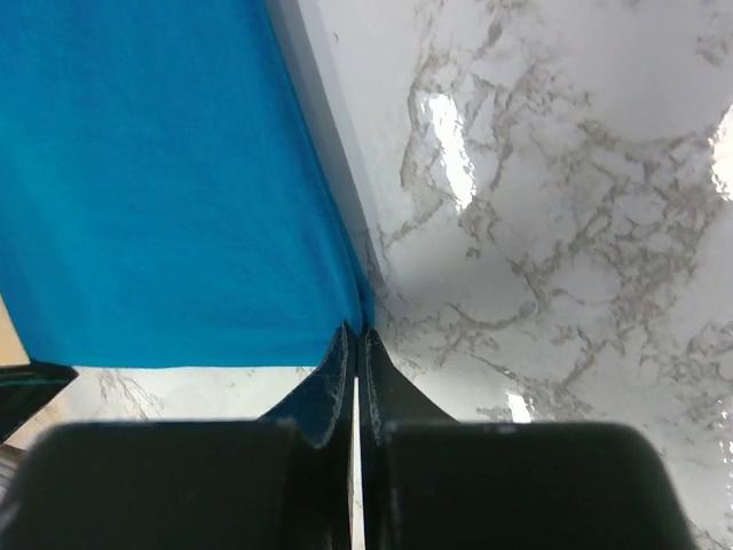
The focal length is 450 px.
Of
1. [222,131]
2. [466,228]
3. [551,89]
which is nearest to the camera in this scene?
[551,89]

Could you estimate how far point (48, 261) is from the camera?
0.218 meters

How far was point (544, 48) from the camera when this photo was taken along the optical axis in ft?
0.304

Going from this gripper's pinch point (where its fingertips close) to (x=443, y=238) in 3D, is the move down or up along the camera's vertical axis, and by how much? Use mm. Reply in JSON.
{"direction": "up", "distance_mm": 31}

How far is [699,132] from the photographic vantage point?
86 millimetres

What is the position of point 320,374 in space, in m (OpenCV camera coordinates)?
(-0.010, 0.022, 0.103)

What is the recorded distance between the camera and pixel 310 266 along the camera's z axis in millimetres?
149

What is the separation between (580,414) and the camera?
12.7 centimetres

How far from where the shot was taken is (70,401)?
0.336m

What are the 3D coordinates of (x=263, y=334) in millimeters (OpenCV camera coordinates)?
(-39, 22, 174)

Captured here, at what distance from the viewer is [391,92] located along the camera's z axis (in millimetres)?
112

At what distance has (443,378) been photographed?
146 mm

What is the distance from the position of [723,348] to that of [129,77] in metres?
0.186

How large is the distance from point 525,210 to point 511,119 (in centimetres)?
2.2

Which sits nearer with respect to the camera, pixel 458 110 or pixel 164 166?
pixel 458 110

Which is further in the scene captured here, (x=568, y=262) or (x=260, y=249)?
(x=260, y=249)

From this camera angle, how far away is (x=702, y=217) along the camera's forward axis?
0.092 metres

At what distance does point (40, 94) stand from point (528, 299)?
0.188 metres

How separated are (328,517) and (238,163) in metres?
0.115

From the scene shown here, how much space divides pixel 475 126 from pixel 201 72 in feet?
0.279

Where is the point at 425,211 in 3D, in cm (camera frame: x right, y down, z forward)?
(1.7, -1.8, 12.3)

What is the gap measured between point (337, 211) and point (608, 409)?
0.095 m

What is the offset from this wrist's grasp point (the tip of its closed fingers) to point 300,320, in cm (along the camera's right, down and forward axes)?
(-2.1, -0.5, 1.3)

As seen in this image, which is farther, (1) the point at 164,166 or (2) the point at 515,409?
(1) the point at 164,166

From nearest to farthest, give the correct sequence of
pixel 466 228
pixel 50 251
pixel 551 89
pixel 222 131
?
1. pixel 551 89
2. pixel 466 228
3. pixel 222 131
4. pixel 50 251

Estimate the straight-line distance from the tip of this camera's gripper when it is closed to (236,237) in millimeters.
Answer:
56

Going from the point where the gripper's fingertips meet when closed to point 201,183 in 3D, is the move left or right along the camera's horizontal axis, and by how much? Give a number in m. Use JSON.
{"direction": "left", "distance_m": 0.055}
